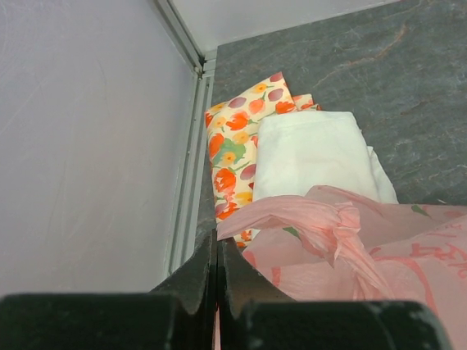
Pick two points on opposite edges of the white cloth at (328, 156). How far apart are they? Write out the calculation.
Actual size: about 16.7 cm
Endpoints: (257, 155), (377, 157)
Apparent size = sqrt((377 - 257)^2 + (157 - 155)^2) = 120 px
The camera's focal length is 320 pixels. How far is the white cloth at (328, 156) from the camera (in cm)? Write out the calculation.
Distance = focal length * actual size / apparent size = 320 * 16.7 / 120 = 44.5 cm
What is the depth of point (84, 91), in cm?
42.3
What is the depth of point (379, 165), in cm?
44.2
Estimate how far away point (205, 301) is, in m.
0.072
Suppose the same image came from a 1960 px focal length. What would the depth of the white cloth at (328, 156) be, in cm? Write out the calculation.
Distance = focal length * actual size / apparent size = 1960 * 16.7 / 120 = 272.8 cm
